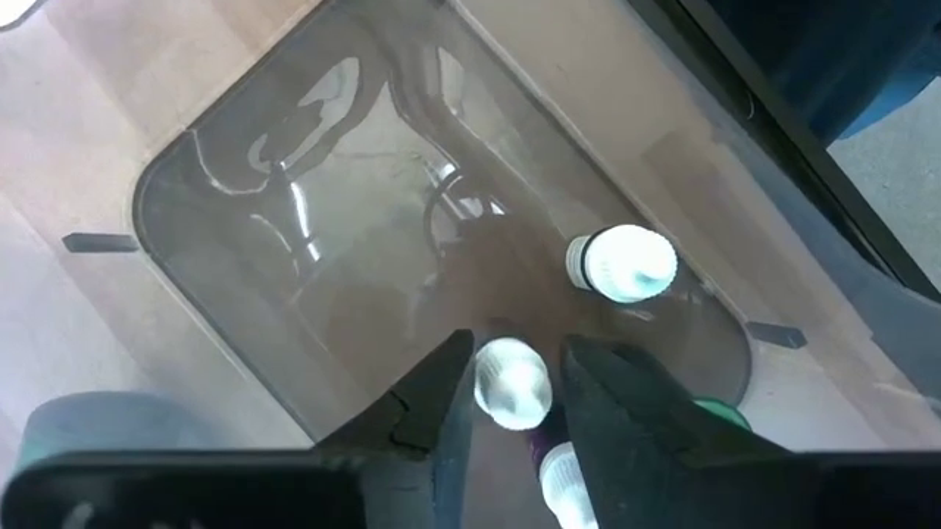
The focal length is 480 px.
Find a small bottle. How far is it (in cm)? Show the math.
Position in the image: (622, 263)
Edge pixels: (621, 225), (621, 301)
Size in pixels = 301 - 225 = 76 px
True size ≈ 1.7 cm
Distance = focal length * true size / size in pixels = 480 * 1.7 / 76 = 10.7 cm
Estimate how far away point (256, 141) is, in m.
0.148
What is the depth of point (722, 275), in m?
0.144
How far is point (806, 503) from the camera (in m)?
0.038
